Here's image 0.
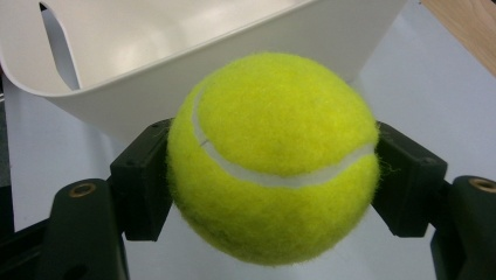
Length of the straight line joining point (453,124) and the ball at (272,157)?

around 27.3 cm

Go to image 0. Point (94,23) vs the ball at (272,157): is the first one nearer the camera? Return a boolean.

false

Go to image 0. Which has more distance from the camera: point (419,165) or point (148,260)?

point (148,260)

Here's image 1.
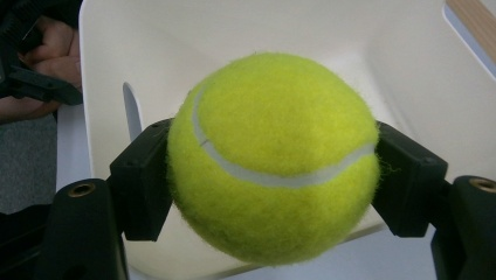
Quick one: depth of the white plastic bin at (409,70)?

around 24.1 cm

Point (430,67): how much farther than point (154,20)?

around 3.3 cm

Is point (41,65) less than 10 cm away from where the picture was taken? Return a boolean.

false

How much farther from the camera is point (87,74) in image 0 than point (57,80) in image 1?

3.3 cm

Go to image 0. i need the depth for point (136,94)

around 12.7 cm

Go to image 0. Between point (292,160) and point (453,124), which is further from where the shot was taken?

point (453,124)

